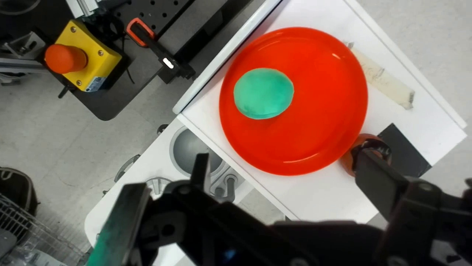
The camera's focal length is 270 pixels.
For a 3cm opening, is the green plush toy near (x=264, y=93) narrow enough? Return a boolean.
False
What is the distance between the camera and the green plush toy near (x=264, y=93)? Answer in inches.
Roughly 11.5in
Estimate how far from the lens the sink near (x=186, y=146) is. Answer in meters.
Roughly 0.777m
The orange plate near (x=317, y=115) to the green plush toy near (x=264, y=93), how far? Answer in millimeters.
Roughly 99mm
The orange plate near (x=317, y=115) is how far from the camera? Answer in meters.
Roughly 0.352m
